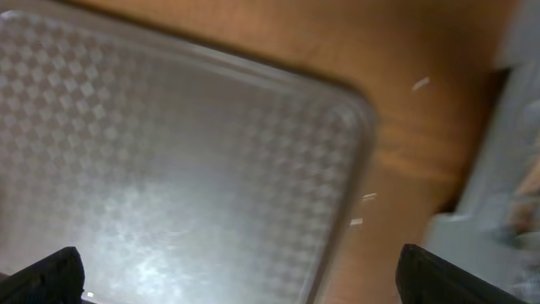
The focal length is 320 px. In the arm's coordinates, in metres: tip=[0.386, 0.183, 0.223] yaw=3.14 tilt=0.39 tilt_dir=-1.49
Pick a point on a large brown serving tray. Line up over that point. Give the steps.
Large brown serving tray: at (165, 156)
Where the gripper would land: (241, 180)
Gap right in the picture ≈ -0.076 m
Gap up in the picture ≈ 0.024 m
Picture right, in the arm's axes = (cos(yaw), sin(yaw)) = (cos(3.14), sin(3.14)) = (-1.000, 0.002)
Picture up, in the arm's axes = (-sin(yaw), cos(yaw)) = (-0.002, -1.000)
Move = gap right × picture right + gap up × picture up = -0.076 × (-1.000, 0.002) + 0.024 × (-0.002, -1.000) = (0.076, -0.024) m
Goal = tip + move = (0.386, 0.183) + (0.076, -0.024) = (0.462, 0.159) m
Length of the move = √(0.076² + (-0.024)²) = 0.080 m
Lined up already (within 0.02 m)? 0.080 ≥ 0.02, so no
